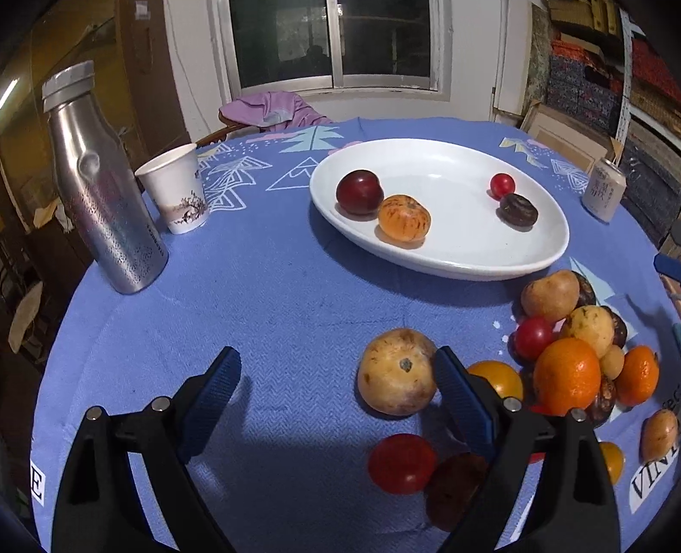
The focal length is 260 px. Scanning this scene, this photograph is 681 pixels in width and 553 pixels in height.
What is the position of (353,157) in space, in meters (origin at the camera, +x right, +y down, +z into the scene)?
(0.016, -0.140, 0.288)

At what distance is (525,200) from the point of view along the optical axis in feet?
0.691

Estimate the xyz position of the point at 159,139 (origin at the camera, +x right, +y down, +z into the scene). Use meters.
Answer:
(-0.766, -0.590, 0.817)

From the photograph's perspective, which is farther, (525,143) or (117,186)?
(525,143)

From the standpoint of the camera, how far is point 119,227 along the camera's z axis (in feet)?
0.518

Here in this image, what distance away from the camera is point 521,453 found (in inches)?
1.78

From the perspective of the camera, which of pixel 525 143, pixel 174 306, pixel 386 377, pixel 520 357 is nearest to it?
pixel 386 377

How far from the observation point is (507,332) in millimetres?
152

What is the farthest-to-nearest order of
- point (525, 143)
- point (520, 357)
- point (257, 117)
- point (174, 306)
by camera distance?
1. point (257, 117)
2. point (525, 143)
3. point (174, 306)
4. point (520, 357)

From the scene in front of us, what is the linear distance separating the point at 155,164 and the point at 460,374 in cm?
33.1

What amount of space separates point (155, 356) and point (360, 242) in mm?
166

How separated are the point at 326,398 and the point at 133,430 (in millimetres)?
101

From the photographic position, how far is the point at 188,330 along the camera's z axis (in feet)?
0.539

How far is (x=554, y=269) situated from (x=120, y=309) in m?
0.402

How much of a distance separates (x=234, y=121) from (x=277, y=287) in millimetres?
997

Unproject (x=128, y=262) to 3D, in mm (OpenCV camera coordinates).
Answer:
(-186, -13, 176)

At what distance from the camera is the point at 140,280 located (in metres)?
0.191

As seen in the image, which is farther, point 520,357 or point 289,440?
point 520,357

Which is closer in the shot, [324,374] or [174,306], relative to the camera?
[324,374]

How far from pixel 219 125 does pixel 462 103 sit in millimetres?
1306

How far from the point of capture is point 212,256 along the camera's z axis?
21.9 cm

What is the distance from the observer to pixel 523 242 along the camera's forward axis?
7.82 inches

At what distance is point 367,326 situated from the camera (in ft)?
0.537
